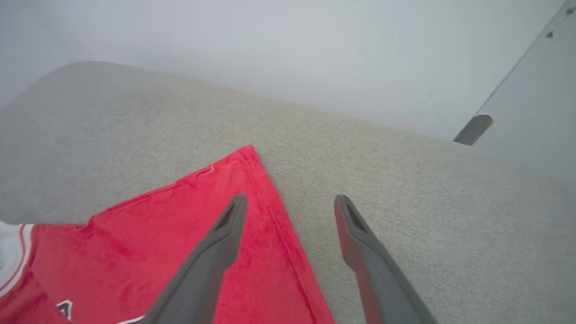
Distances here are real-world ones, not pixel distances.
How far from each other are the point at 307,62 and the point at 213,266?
0.500 metres

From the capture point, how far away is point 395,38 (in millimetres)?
399

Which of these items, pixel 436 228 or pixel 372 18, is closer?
pixel 436 228

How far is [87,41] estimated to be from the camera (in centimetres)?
69.2

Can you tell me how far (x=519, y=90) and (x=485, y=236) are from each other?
384 millimetres

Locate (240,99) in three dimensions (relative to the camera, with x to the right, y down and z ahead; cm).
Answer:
(-8.1, -10.6, 38.7)

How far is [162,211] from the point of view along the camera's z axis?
0.258 metres

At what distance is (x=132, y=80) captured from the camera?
428mm

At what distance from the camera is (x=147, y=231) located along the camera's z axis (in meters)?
0.246

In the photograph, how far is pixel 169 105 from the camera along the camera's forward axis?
37.3cm

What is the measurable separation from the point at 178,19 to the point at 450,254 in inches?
26.60

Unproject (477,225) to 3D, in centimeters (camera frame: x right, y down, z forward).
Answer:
(22.1, 7.5, 25.2)

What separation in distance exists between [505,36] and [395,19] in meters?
0.173

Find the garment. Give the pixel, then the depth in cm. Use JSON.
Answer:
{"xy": [180, 225], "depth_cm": 24.9}

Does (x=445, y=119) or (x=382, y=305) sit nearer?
(x=382, y=305)

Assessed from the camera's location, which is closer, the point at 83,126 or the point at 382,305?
the point at 382,305

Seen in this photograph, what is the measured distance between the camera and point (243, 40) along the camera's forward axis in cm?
50.5

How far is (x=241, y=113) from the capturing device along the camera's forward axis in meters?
0.360
